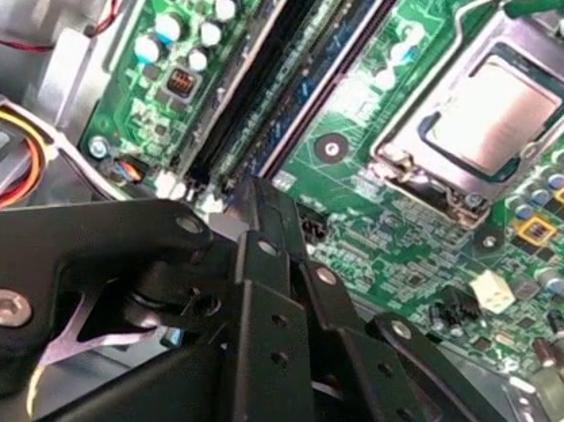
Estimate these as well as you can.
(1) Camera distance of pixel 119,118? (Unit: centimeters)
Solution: Roughly 19.2 cm.
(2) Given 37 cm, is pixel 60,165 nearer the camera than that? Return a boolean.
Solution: True
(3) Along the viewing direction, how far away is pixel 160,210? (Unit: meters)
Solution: 0.117 m or so.
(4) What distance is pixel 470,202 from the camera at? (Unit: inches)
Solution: 8.3 in or so.
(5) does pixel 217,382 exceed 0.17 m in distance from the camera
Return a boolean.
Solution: False
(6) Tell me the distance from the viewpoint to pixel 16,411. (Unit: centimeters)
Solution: Its depth is about 6.9 cm.
